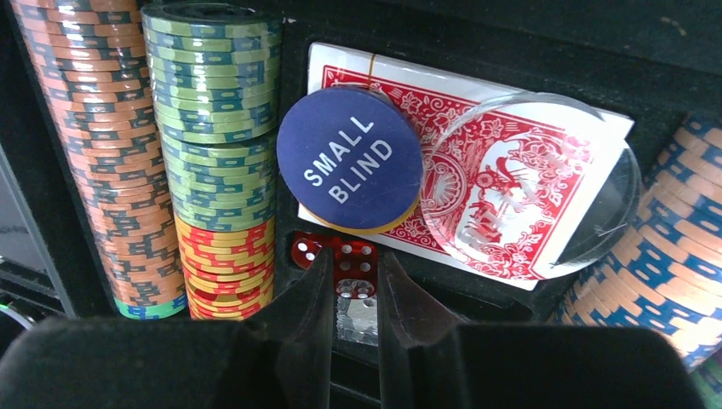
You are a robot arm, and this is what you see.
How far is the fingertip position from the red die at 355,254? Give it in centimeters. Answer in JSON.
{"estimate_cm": 0.1}
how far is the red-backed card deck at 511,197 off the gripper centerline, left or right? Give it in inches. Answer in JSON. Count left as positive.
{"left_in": -1.8}
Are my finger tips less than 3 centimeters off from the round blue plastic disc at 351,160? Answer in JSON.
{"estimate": false}
